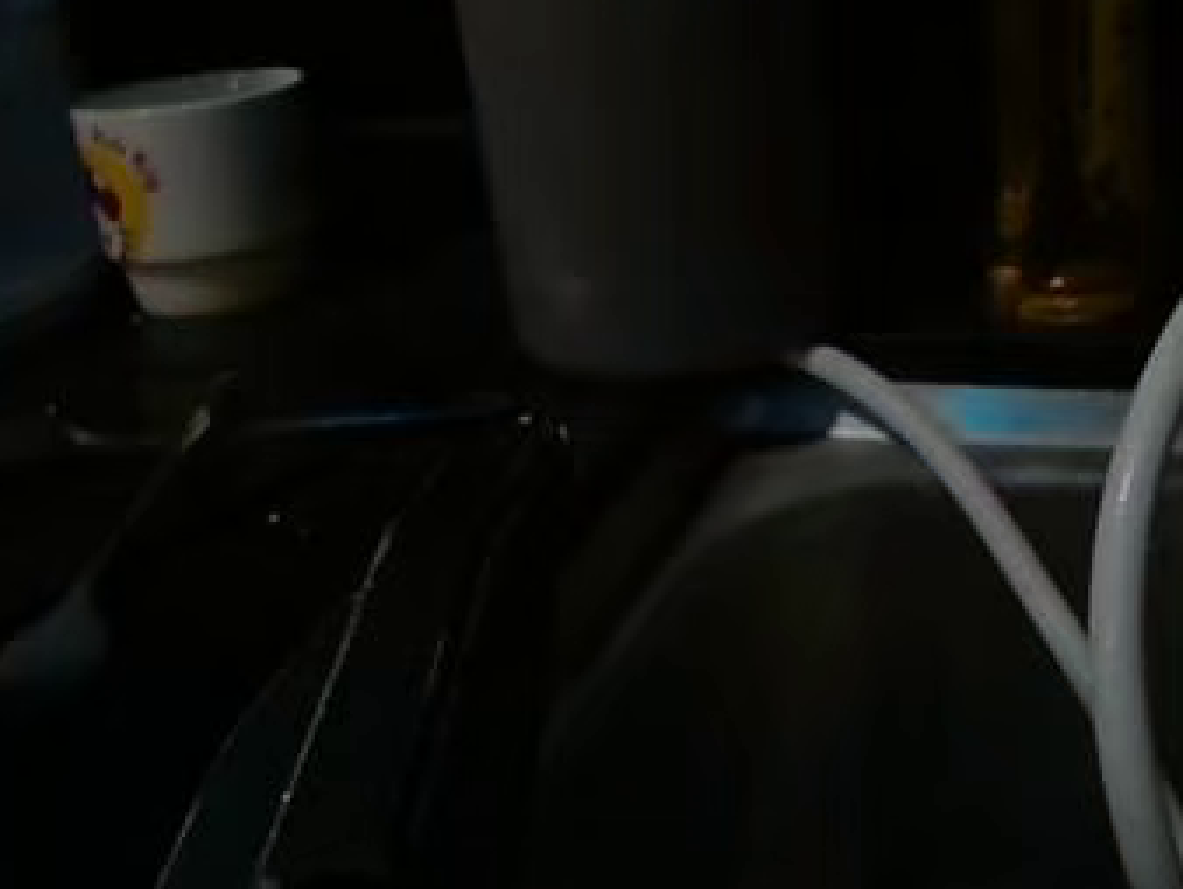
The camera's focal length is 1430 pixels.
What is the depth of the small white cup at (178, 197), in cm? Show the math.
True size ≈ 7.3 cm
Endpoints: (97, 209), (304, 179)
Apparent size = sqrt((304 - 97)^2 + (209 - 179)^2) = 209 px
Distance = focal length * true size / apparent size = 1430 * 7.3 / 209 = 49.9 cm
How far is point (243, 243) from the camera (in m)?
0.53
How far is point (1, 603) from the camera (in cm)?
33.5
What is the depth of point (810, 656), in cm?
41.3
